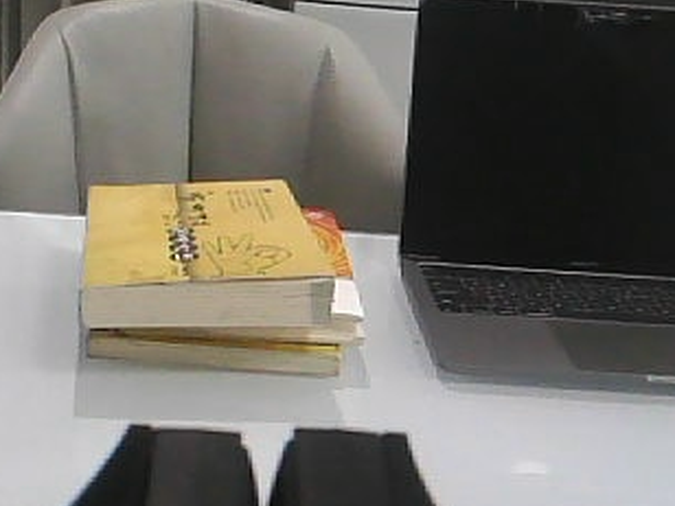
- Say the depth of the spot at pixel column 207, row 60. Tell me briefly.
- 122.5 cm or so.
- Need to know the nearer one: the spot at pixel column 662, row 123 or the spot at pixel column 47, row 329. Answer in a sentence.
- The spot at pixel column 47, row 329 is nearer the lens.
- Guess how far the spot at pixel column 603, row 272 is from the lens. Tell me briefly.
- Around 85.5 cm.
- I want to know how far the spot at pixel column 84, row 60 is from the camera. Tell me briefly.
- Maybe 115.2 cm.
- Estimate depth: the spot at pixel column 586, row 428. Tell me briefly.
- Looks like 61.1 cm.
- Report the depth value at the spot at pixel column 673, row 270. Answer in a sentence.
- It's 87.1 cm away.
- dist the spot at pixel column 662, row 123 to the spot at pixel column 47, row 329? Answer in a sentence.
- I'd say 49.3 cm.
